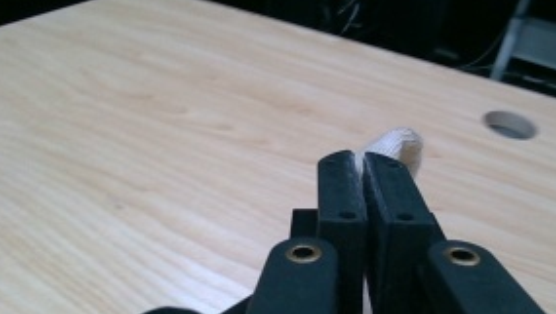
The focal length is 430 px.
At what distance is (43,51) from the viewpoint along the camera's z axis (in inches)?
18.73

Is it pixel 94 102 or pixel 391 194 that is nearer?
pixel 391 194

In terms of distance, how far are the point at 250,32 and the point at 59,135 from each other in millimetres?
267

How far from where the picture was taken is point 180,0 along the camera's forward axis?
0.62 metres

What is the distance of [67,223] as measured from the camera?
0.28 meters

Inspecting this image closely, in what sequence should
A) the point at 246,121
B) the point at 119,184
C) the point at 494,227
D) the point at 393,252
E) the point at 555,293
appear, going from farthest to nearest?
the point at 246,121 > the point at 119,184 > the point at 494,227 > the point at 555,293 > the point at 393,252

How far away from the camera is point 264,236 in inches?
10.60

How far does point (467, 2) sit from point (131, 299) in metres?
1.68

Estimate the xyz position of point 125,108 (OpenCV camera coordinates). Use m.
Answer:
(-0.132, -0.042, 0.389)

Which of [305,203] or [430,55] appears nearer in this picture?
[305,203]

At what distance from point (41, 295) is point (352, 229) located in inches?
8.72

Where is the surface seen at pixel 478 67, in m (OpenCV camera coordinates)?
(0.798, -0.357, 1.620)

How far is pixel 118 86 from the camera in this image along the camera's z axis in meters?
0.42

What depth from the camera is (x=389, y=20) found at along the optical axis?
1.70 metres

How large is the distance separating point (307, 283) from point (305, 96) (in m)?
0.36

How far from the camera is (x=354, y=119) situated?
1.243 ft

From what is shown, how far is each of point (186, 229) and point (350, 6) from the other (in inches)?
66.86

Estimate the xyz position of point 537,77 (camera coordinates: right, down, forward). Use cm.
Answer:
(94.4, -29.3, 145.8)

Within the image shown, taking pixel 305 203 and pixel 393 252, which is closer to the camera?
pixel 393 252

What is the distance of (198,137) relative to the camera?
1.168 feet

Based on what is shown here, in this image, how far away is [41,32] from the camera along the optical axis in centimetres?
51.5

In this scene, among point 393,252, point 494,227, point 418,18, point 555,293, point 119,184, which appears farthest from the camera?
point 418,18

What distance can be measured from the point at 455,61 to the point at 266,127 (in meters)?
1.52
